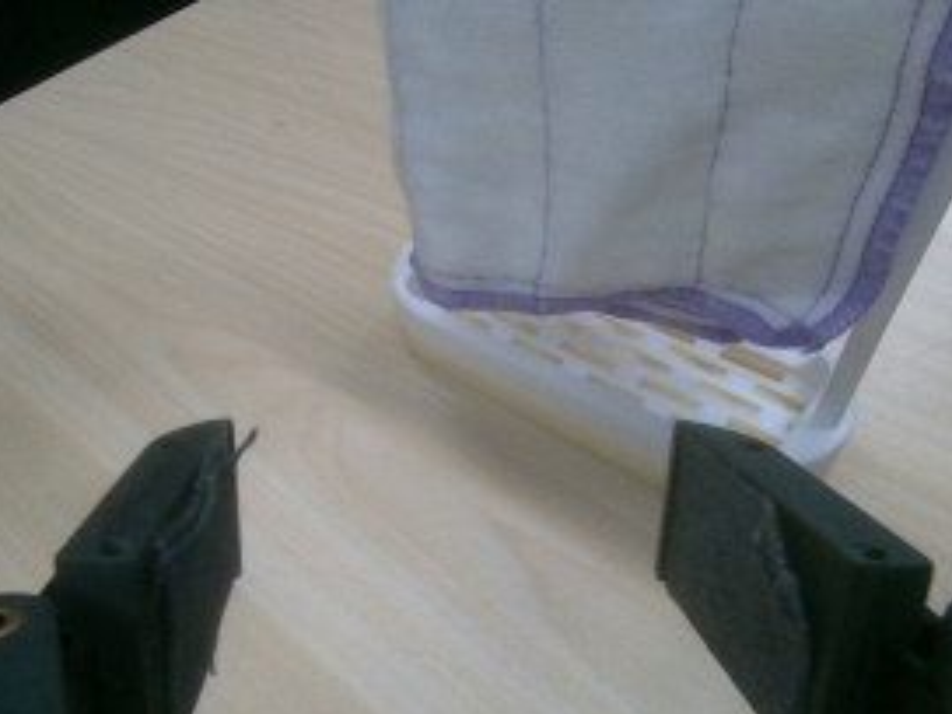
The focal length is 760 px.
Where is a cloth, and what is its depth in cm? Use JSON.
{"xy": [666, 152], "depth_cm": 18.5}
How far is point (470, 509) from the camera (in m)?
0.25
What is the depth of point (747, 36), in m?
0.16
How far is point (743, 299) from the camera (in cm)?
20.2
